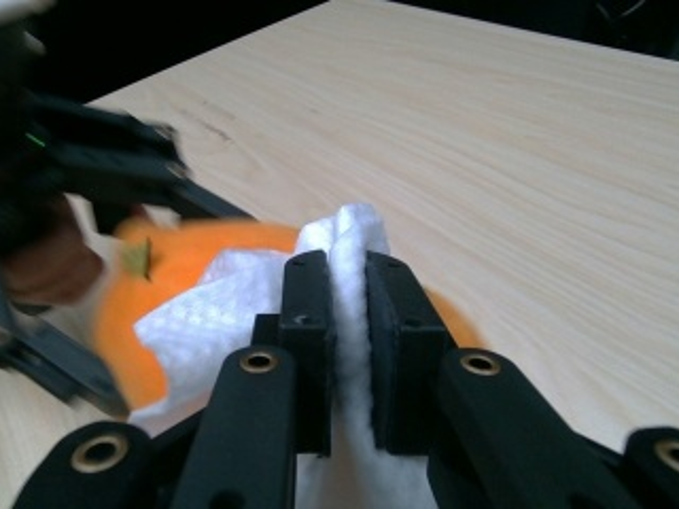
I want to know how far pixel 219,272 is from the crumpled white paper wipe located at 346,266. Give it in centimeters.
The crumpled white paper wipe located at 346,266 lies at a distance from pixel 219,272 of about 4.0 cm.
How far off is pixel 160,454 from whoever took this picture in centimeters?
The distance between the lens and pixel 160,454 is 5.9 cm.
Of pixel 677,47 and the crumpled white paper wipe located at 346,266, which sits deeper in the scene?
Measured from the camera, the farther of pixel 677,47 and the crumpled white paper wipe located at 346,266 is pixel 677,47.
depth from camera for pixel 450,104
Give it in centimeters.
Pixel 450,104 has a depth from the camera of 41.2 cm.
